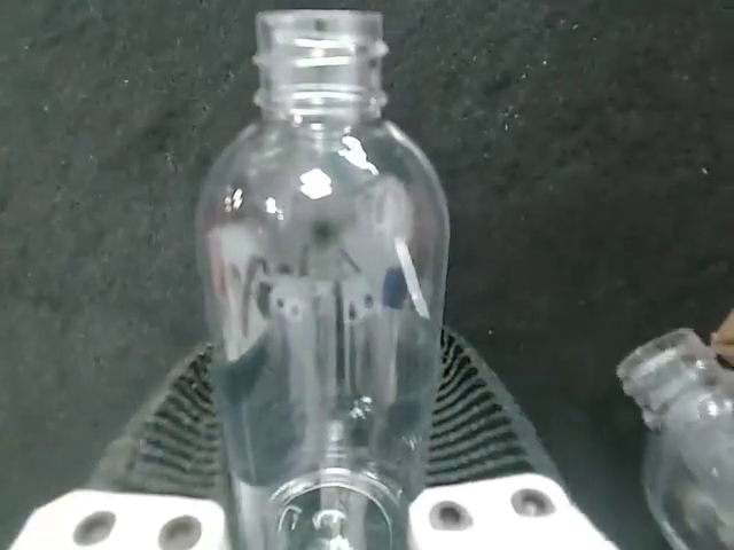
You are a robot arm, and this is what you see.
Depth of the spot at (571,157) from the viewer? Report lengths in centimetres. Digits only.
14.1
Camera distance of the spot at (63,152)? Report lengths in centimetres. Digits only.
16.9
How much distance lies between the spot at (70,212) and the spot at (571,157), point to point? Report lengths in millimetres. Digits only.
154
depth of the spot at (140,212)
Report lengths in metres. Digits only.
0.164
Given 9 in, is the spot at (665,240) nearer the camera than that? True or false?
true
